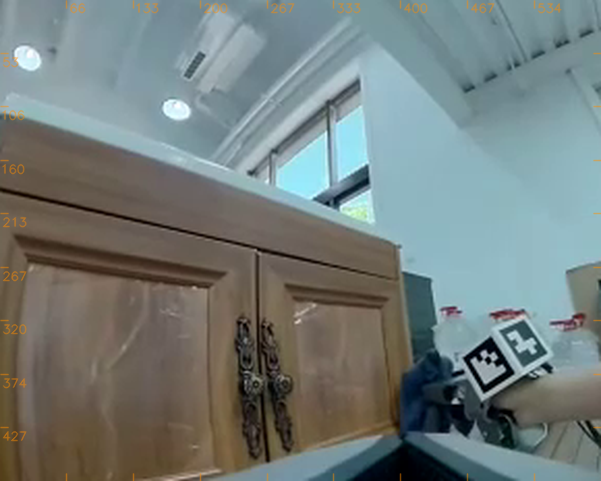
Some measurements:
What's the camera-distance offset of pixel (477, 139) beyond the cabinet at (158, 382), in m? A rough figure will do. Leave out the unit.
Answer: 2.3
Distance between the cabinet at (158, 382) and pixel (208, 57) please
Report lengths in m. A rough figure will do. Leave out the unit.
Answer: 6.3
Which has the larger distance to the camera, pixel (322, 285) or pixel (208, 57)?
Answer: pixel (208, 57)
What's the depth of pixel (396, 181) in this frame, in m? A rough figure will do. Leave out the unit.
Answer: 3.3
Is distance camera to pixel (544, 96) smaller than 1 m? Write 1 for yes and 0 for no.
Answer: 0
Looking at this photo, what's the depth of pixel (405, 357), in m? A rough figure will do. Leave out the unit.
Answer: 0.5
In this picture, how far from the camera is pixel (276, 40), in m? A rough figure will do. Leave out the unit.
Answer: 5.1
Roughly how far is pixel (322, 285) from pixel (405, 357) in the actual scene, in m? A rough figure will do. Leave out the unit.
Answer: 0.2
